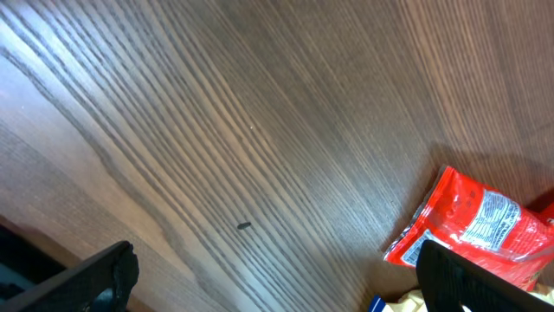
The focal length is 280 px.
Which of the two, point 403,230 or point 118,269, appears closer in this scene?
point 118,269

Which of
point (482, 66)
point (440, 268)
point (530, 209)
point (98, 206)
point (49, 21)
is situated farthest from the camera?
point (530, 209)

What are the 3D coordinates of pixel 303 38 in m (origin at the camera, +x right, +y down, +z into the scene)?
(0.016, -0.078, 0.185)

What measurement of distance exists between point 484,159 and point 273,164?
6.95 inches

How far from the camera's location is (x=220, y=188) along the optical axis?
232 millimetres

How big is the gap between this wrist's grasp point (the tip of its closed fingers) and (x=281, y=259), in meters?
0.187

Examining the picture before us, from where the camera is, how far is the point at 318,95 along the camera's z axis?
202mm

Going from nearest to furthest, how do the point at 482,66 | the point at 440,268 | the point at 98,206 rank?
the point at 440,268, the point at 482,66, the point at 98,206

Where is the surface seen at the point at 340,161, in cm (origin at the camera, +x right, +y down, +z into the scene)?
(5.0, 0.4, 22.7)

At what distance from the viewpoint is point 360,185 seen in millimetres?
238

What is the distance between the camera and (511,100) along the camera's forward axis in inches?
8.32

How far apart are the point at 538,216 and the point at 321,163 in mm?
205

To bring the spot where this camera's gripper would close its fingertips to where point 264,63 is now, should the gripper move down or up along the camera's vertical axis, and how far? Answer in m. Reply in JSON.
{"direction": "up", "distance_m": 0.097}

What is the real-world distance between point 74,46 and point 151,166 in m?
0.095

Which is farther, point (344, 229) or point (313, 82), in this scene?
point (344, 229)

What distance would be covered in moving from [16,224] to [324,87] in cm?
28.1

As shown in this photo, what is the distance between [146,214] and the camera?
0.240 meters

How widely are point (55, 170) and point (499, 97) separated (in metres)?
0.346

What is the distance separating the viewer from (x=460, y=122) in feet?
0.712

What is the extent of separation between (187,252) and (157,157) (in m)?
0.100

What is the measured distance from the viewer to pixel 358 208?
248 millimetres

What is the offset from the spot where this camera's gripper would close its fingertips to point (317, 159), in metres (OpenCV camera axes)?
(0.032, -0.031, 0.130)

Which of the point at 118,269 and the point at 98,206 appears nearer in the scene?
the point at 118,269

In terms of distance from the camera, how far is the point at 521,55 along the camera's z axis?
0.197 metres

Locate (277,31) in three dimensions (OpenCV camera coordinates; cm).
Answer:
(-0.1, -8.1, 18.2)

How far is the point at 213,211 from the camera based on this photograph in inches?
9.53

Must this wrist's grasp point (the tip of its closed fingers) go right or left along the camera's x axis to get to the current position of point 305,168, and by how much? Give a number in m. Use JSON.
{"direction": "right", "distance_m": 0.023}
